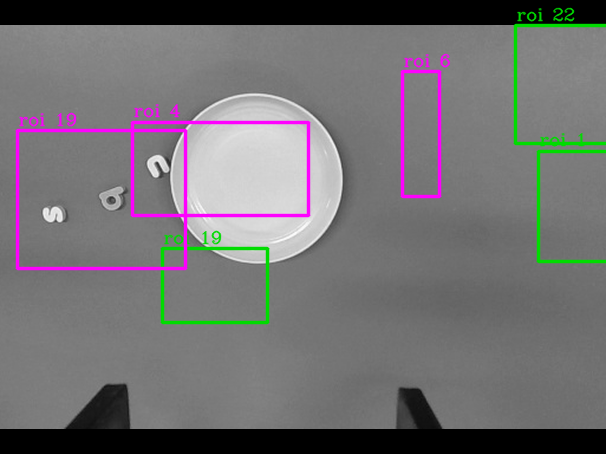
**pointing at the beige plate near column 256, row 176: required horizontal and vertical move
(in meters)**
0.034 meters to the left and 0.080 meters up.

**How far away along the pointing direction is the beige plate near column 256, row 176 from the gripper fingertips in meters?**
0.397 meters.

